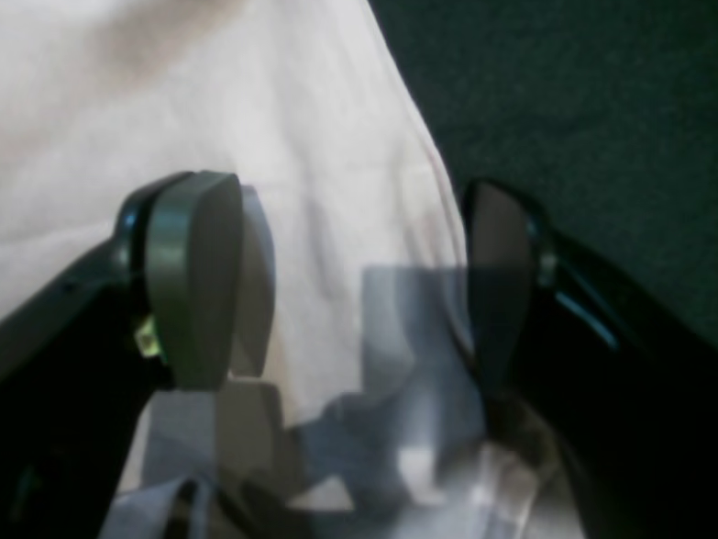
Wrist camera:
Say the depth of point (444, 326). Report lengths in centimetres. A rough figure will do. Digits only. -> 11
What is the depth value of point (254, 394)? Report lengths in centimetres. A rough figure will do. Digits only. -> 11
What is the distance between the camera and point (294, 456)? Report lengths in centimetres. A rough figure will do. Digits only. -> 11
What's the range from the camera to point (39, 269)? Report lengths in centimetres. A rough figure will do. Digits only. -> 12
